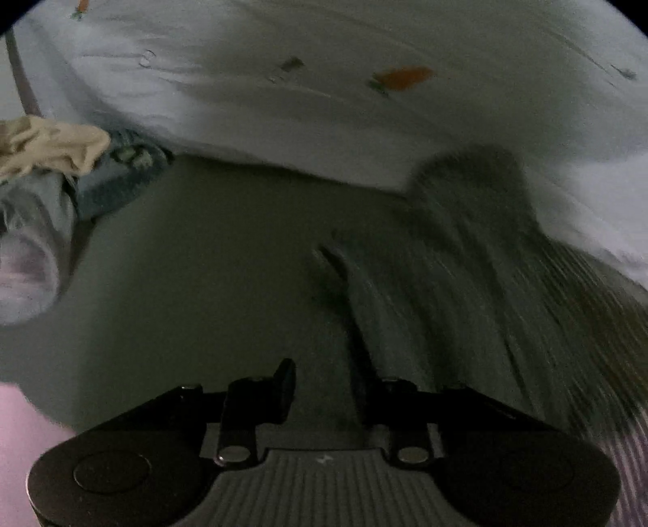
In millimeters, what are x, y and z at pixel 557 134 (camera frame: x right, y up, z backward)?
(266, 182, -230)

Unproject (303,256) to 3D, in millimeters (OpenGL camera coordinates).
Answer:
(-22, 34, -286)

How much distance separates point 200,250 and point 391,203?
22.3 centimetres

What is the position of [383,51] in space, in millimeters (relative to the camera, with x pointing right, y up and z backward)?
(56, 235, -218)

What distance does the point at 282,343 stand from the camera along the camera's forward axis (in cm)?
23.2

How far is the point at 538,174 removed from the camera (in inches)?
11.14

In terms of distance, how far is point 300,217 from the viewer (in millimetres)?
319

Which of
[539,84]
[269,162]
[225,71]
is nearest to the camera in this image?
[539,84]

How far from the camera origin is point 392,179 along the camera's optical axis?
348mm

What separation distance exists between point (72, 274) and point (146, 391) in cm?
18.8

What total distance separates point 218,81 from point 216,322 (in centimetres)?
27.4

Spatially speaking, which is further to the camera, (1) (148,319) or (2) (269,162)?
(2) (269,162)

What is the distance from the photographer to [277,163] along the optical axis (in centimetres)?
35.9

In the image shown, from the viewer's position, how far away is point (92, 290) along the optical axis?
24.3cm

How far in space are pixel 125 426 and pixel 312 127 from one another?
33.6 centimetres

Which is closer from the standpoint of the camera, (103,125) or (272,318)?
(272,318)

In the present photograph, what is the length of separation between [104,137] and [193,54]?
19.0 centimetres

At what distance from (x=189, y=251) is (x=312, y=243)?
0.414 feet

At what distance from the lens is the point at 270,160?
358 mm

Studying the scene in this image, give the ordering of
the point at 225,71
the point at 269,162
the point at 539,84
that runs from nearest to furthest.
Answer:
the point at 539,84, the point at 225,71, the point at 269,162

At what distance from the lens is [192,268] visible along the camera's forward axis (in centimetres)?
26.9

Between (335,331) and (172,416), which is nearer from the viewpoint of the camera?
(172,416)

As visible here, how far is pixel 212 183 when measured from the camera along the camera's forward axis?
0.35m
